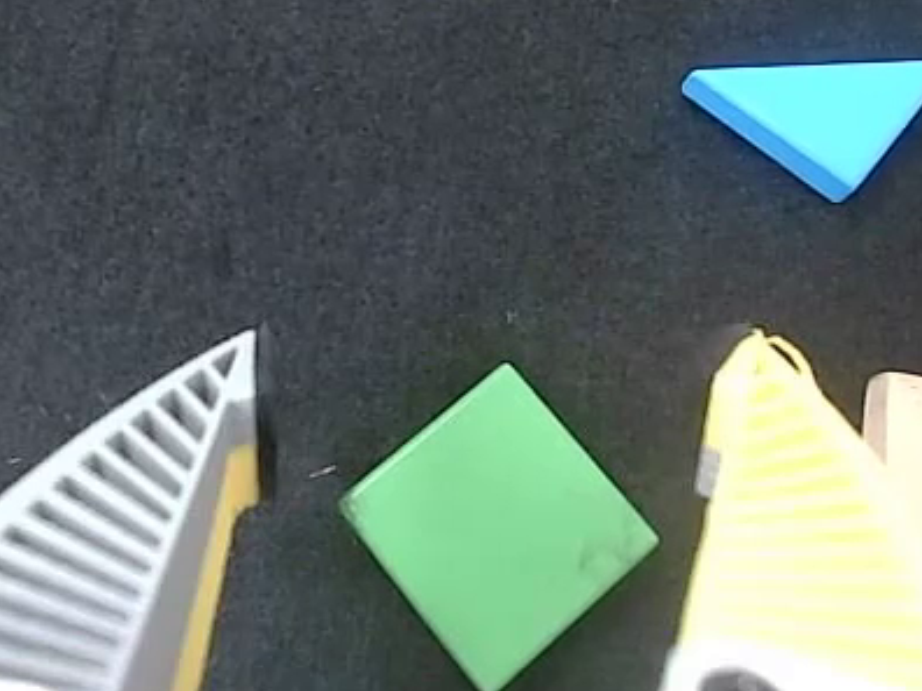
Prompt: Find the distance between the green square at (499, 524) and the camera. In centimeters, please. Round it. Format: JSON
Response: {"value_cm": 16}

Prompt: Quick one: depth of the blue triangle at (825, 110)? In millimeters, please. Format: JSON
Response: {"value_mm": 187}

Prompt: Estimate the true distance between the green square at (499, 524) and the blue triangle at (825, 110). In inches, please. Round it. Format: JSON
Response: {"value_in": 4}

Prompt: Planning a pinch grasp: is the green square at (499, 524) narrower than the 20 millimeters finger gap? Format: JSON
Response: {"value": false}

